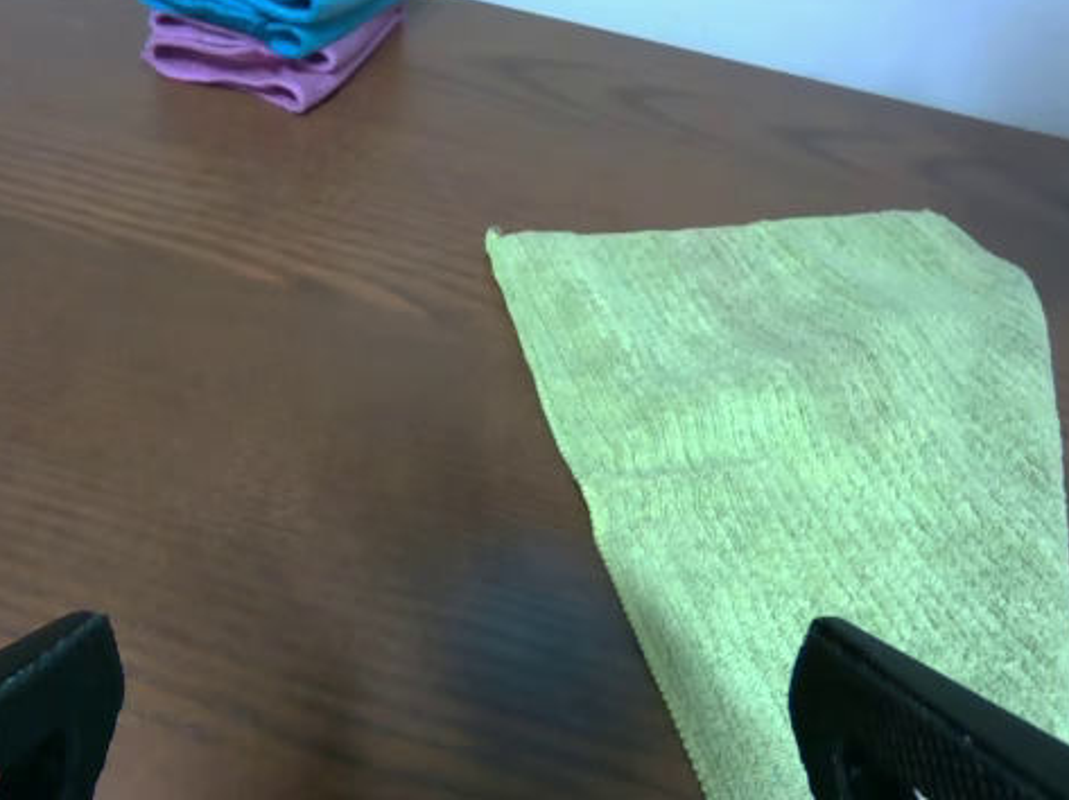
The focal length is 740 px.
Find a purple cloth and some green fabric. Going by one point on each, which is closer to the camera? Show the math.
Purple cloth: at (197, 53), depth ≈ 40.6 cm
Green fabric: at (794, 371), depth ≈ 33.2 cm
Compare the depths: 33.2 < 40.6
Closer: green fabric
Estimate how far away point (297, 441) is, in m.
0.27
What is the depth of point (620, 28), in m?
0.57
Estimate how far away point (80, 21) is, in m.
0.44
